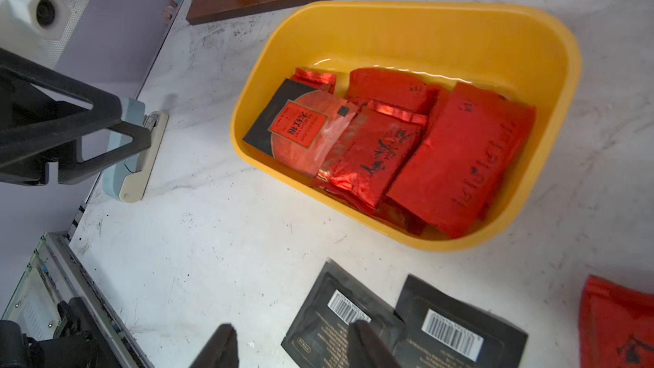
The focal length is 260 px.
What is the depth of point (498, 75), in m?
0.211
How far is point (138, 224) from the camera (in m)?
0.409
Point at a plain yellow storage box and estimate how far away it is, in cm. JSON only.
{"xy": [507, 48], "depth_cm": 18.8}
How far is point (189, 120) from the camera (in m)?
0.416
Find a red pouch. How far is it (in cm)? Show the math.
Location: (443, 185)
Opposite edges: (423, 219), (500, 97)
Size in the image = √((500 - 423)² + (219 - 97)²) = 144 px
Actual size ≈ 9.8 cm
Depth = focal length × actual size / size in the image = 260 × 9.8 / 144 = 17.7 cm
